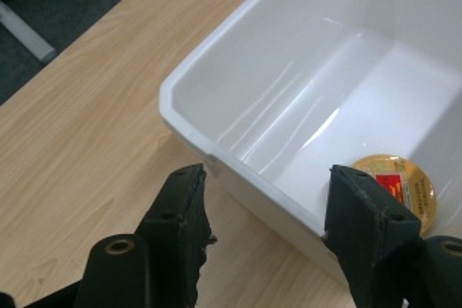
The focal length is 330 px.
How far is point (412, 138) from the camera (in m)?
0.284
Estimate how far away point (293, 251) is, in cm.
26.5
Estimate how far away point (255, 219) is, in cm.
27.9
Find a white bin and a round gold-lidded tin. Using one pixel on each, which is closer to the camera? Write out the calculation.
White bin: at (325, 82), depth ≈ 31.7 cm
Round gold-lidded tin: at (396, 172), depth ≈ 24.6 cm
Depths: 24.6 < 31.7
Closer to the camera: round gold-lidded tin
